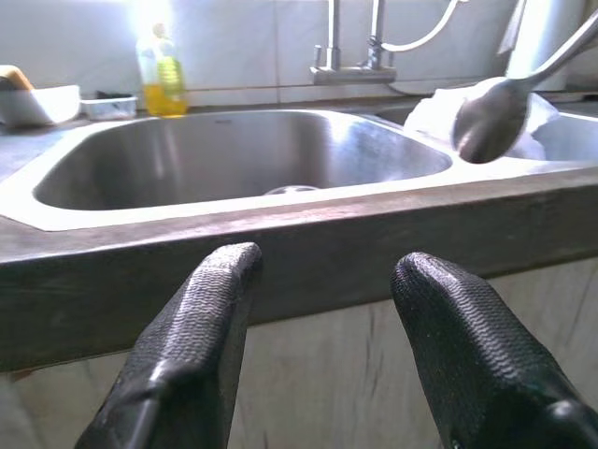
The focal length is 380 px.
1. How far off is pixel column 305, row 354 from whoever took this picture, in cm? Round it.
33
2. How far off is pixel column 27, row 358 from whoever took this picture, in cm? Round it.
25
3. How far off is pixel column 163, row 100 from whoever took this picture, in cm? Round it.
65
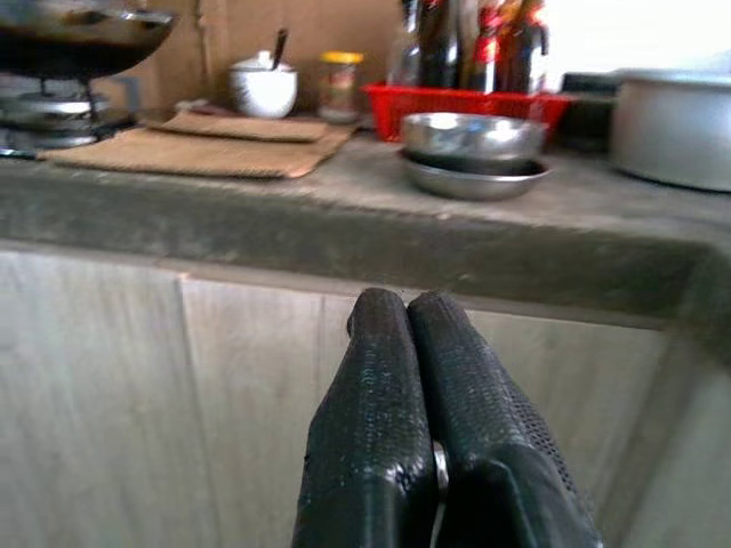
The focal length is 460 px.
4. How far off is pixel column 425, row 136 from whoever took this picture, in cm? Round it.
45
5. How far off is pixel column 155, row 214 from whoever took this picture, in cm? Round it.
45
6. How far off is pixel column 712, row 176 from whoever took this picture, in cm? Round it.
53
